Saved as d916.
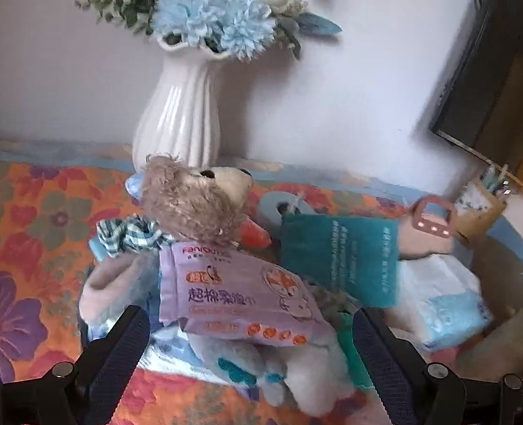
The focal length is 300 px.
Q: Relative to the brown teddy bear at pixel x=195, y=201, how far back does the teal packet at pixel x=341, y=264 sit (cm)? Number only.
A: 17.9
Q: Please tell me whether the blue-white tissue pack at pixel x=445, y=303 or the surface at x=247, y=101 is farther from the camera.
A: surface at x=247, y=101
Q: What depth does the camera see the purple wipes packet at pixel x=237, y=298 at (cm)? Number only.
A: 11.7
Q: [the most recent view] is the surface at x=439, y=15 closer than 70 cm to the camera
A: Yes.
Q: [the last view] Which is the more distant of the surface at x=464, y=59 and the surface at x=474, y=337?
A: surface at x=464, y=59
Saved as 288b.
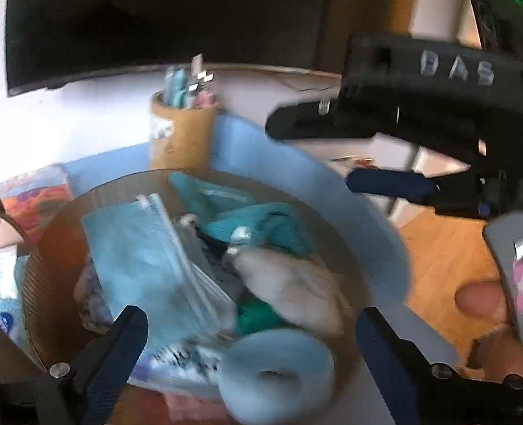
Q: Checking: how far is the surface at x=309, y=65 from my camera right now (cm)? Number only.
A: 53.8
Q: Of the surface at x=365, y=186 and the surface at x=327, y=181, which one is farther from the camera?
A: surface at x=327, y=181
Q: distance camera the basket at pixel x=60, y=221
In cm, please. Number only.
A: 21.2
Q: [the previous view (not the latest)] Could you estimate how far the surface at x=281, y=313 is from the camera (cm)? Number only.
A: 12.7
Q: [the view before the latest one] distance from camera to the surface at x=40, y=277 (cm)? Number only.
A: 19.0
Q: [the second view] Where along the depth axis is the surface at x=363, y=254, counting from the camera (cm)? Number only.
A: 36.5
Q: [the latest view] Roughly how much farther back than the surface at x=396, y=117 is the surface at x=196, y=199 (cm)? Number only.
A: 16.8
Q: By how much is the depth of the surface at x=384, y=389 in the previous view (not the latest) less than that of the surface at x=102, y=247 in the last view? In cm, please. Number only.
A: 6.9
